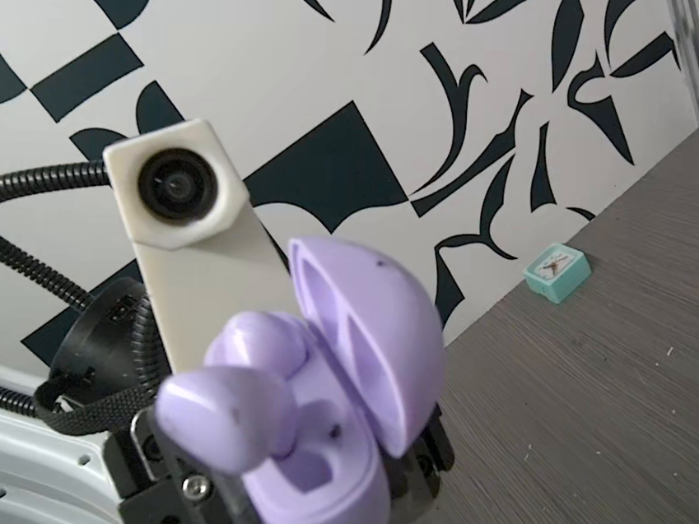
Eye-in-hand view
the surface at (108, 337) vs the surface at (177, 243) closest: the surface at (177, 243)
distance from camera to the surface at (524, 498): 462 millimeters
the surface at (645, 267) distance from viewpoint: 583 millimeters
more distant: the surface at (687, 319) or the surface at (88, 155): the surface at (88, 155)
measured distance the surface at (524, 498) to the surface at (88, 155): 523 millimeters
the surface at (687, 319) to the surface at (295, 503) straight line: 532 millimeters
